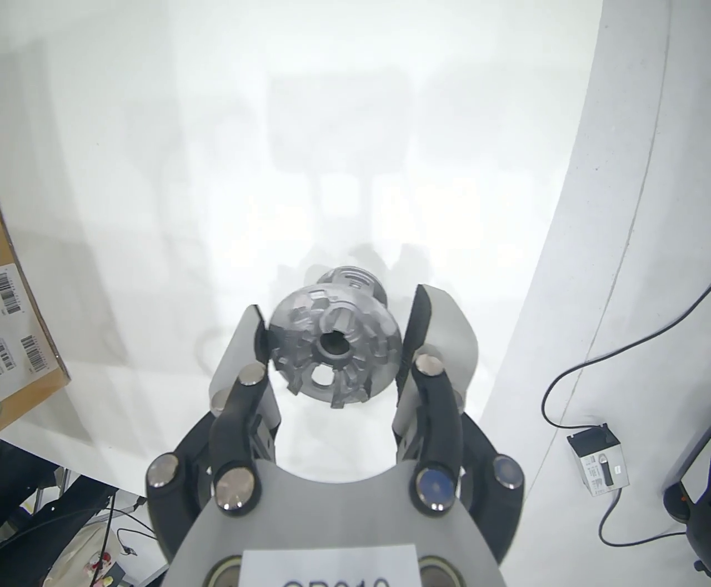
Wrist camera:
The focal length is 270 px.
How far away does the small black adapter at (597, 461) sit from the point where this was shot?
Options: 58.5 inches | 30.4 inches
30.4 inches

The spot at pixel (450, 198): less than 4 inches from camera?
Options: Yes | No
No

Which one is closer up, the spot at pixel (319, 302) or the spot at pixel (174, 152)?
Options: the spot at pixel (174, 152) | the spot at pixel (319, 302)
the spot at pixel (319, 302)

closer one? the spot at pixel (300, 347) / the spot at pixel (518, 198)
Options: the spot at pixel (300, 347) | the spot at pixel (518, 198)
the spot at pixel (300, 347)

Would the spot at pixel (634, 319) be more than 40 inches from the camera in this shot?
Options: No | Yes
No

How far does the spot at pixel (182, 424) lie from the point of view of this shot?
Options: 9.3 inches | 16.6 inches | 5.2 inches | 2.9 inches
9.3 inches

